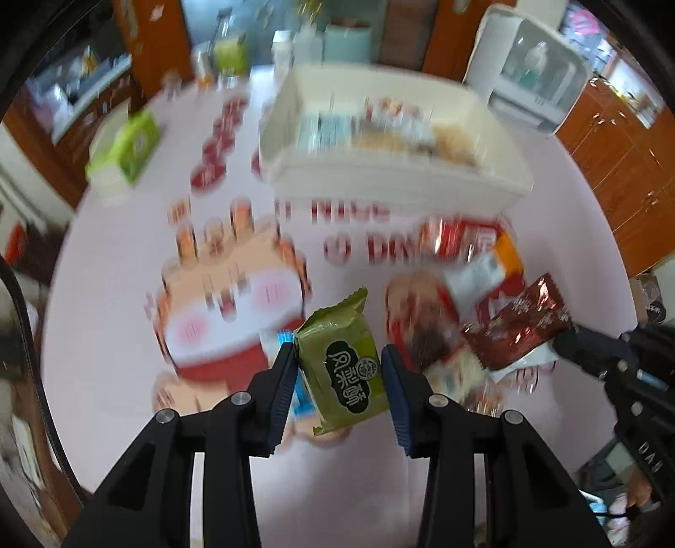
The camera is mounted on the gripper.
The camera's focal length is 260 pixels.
Give the depth of the green snack packet relative to the camera. Report lengths in centimeters.
=> 11.4
How wide is the green snack packet from the gripper's point of view? Report lengths in centimeters.
=> 3.5
